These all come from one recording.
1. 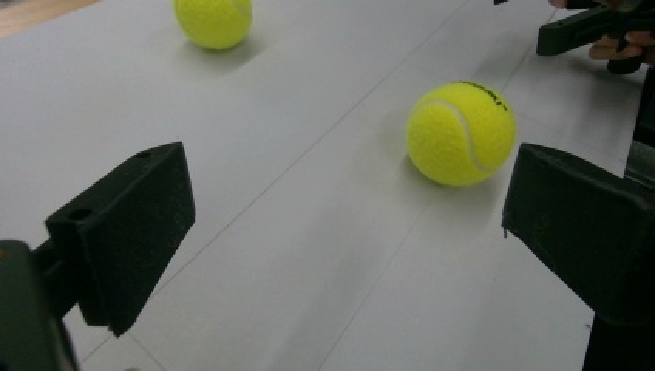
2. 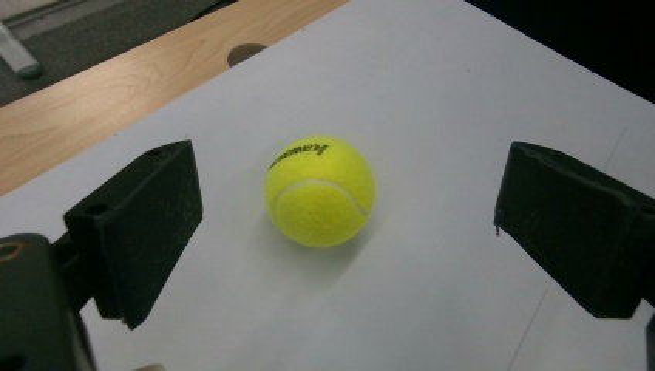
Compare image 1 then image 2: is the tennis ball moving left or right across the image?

left

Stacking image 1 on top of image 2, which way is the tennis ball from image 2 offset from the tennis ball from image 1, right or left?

left

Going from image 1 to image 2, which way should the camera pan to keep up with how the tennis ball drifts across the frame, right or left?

left

